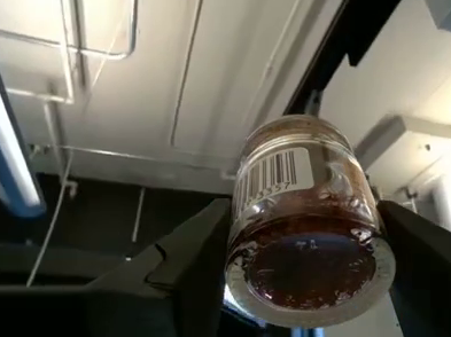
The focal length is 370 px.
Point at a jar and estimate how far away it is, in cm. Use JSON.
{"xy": [309, 256], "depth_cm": 8.6}
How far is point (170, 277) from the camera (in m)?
0.062
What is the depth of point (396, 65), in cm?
246.0
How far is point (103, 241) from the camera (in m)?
3.201
